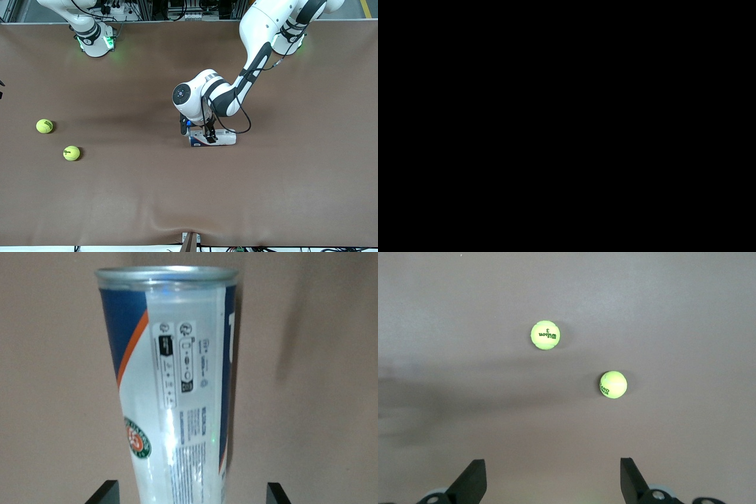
- up/down in my cam frame to face the can located at (175, 412)
1: down
2: up
- 2
- From this vantage point, how far off is the can located at (175, 412)?
1: 261mm
2: 135mm
3: 505mm
4: 70mm
- 2
- teleop check: sideways distance from claw to the can located at (175, 412), in mm?
- Left: 8mm.
